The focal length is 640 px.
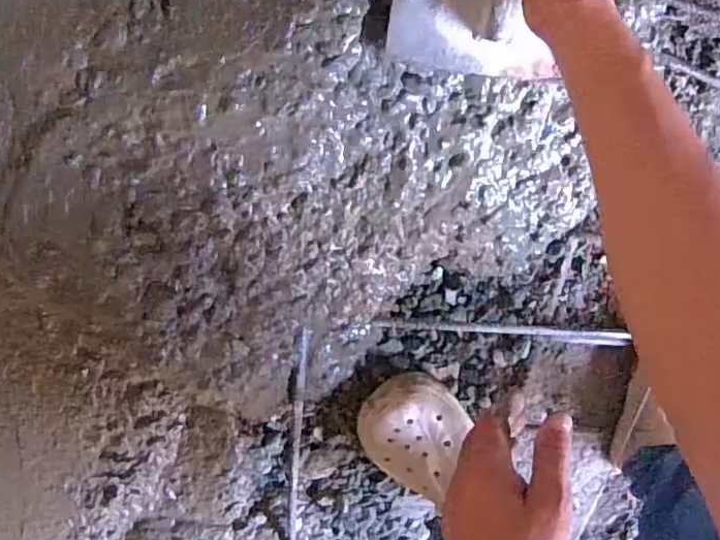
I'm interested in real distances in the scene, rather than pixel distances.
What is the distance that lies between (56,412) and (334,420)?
1.010 ft

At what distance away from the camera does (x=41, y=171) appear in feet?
1.493

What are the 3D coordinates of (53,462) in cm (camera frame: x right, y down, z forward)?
(-32.3, 19.3, 58.3)

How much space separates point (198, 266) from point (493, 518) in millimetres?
304

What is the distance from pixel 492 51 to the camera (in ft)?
1.424

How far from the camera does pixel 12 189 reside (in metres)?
0.461

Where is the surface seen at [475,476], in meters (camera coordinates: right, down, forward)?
(0.067, 0.125, 0.366)

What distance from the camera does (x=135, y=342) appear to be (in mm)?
538

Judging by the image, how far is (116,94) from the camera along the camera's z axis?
0.436 meters

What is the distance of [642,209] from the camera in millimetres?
296

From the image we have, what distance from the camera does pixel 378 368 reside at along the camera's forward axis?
0.682 metres

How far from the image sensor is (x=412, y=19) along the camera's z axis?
1.409 ft

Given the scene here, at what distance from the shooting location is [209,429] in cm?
64.8

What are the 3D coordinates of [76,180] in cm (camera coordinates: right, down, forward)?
(-22.4, -6.9, 46.0)

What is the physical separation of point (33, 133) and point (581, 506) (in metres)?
0.806

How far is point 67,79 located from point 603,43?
1.224ft
